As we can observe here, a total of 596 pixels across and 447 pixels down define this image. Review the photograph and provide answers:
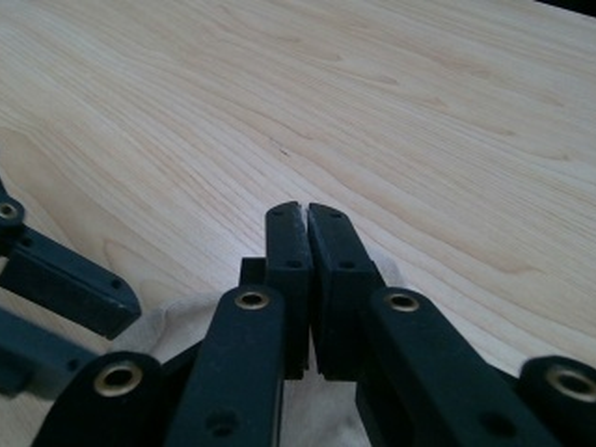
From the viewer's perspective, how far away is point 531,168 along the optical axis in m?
0.241

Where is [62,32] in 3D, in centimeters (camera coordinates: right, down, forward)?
(-19.4, -15.7, 31.8)

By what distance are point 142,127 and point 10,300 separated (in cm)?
12.5

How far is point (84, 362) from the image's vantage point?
0.099m

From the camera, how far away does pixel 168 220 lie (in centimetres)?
19.4

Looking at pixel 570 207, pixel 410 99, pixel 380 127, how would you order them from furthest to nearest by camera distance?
pixel 410 99
pixel 380 127
pixel 570 207

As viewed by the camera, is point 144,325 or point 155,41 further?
point 155,41

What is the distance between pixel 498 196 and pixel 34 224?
0.778 feet

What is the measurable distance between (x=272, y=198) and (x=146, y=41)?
7.90 inches

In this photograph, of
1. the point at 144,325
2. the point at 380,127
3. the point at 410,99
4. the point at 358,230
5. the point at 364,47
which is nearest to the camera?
the point at 144,325

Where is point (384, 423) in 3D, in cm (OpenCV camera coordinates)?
(1.4, 3.2, 6.5)

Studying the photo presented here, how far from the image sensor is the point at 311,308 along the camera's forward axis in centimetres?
8.2

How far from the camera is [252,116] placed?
256 millimetres

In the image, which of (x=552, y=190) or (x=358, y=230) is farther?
(x=552, y=190)

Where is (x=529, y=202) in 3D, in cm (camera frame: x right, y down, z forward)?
(12.2, -1.1, 22.1)

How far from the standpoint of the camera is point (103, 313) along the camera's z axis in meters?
0.121

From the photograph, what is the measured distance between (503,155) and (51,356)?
0.812 ft

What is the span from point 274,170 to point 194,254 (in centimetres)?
6.9

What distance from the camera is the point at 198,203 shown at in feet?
0.667

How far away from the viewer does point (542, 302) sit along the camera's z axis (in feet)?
0.590

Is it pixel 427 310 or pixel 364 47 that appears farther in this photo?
pixel 364 47

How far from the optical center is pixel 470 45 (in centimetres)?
34.2

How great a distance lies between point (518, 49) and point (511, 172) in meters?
0.166
